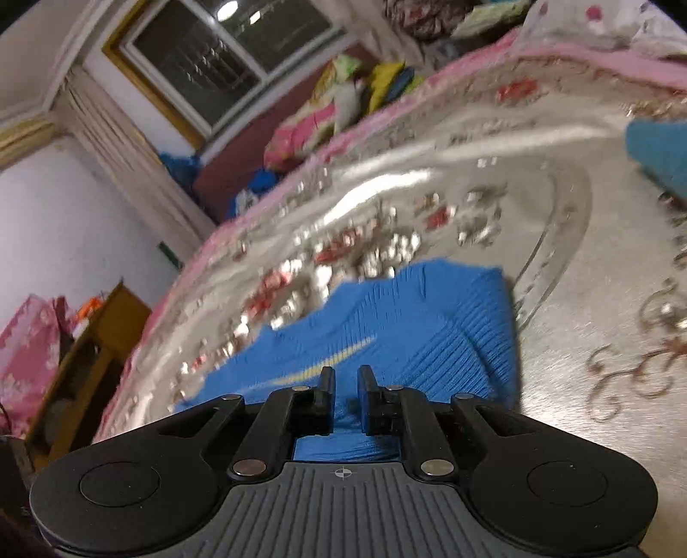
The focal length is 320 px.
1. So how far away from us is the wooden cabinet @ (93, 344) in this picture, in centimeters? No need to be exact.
around 115 centimetres
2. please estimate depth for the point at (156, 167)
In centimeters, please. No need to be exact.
around 196 centimetres
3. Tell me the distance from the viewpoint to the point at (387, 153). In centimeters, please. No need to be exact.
around 53 centimetres
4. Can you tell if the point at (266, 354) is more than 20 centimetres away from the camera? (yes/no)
yes
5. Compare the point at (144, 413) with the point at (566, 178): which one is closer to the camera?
the point at (566, 178)
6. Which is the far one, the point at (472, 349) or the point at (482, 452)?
the point at (472, 349)
